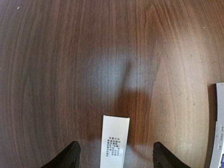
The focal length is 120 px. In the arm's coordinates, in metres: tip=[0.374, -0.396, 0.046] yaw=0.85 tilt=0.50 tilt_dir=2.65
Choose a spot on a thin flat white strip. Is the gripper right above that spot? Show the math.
Thin flat white strip: at (115, 141)
Going straight down, the gripper lands at: (119, 136)
Offset right in the image ≈ -0.005 m
Offset up in the image ≈ -0.007 m
Image right, in the arm's axes = (cos(yaw), sin(yaw)) = (cos(0.85), sin(0.85)) = (0.660, 0.751)
Image up, in the arm's axes = (-sin(yaw), cos(yaw)) = (-0.751, 0.660)
Move = offset right × image right + offset up × image up = -0.005 × (0.660, 0.751) + (-0.007) × (-0.751, 0.660) = (0.002, -0.008) m
Goal = tip + move = (0.374, -0.396) + (0.002, -0.008) = (0.376, -0.404) m
Length of the move = √(0.002² + (-0.008)²) = 0.008 m
Lined up (within 0.02 m)? 0.008 < 0.02, so yes
